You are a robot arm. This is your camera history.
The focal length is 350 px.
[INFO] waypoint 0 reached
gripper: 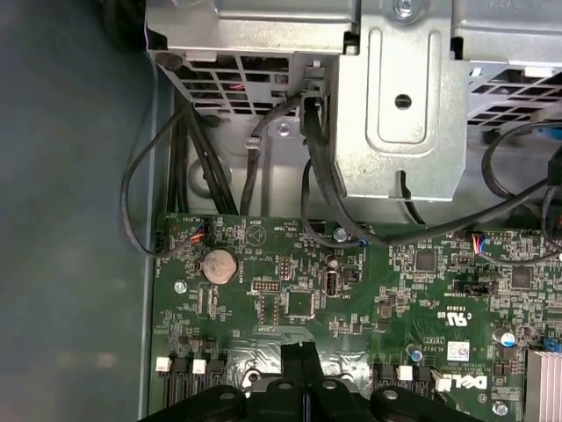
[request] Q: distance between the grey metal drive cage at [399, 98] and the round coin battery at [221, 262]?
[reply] 130 mm
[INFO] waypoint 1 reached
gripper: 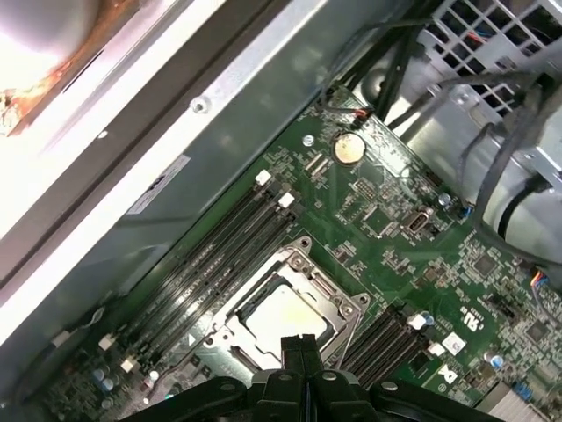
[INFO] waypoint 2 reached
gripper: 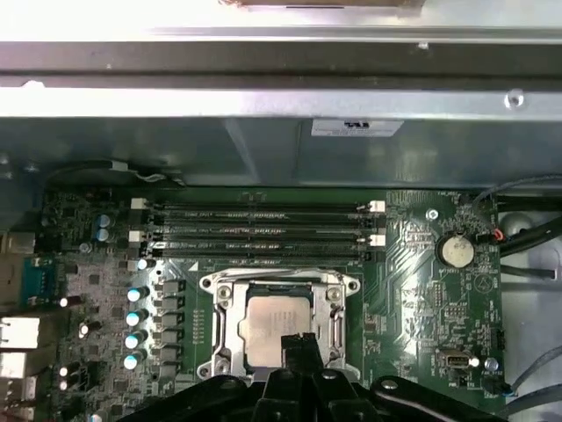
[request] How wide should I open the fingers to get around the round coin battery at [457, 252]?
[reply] 23 mm
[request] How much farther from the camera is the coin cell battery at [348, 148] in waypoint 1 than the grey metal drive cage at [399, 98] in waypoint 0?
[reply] 102 mm
